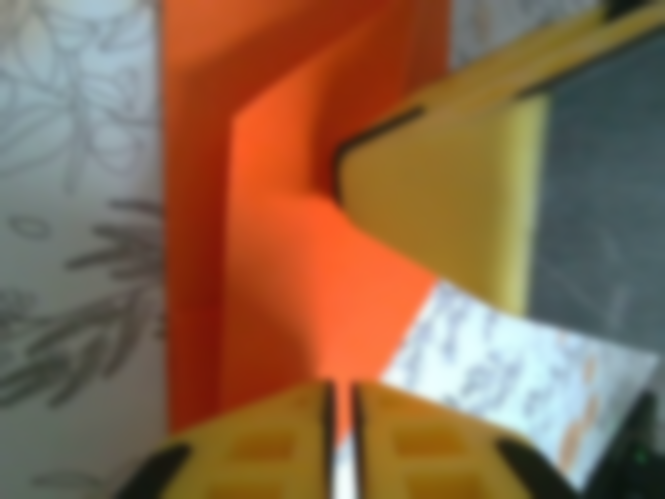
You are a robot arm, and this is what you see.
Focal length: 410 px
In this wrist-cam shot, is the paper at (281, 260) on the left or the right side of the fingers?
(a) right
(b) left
b
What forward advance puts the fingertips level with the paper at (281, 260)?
1.9 cm.
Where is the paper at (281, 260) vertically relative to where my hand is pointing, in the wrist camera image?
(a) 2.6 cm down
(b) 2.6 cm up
b
